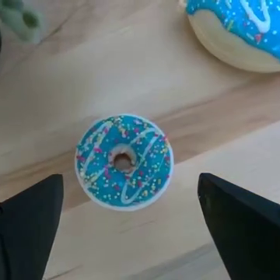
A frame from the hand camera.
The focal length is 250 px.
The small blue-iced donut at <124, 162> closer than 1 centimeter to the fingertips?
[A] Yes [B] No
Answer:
[B] No
